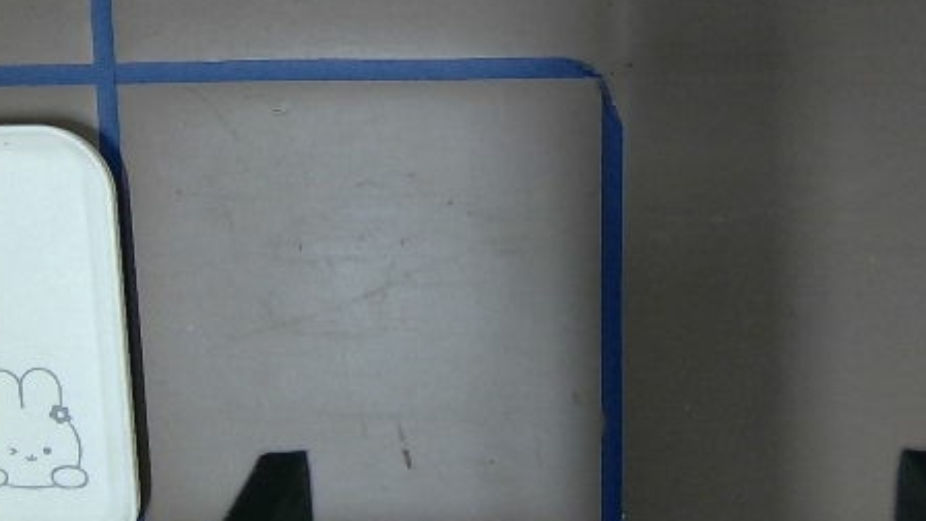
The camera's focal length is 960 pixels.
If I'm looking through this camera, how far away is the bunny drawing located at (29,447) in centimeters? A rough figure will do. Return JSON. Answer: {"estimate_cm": 48}
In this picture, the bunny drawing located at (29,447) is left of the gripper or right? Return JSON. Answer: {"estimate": "left"}
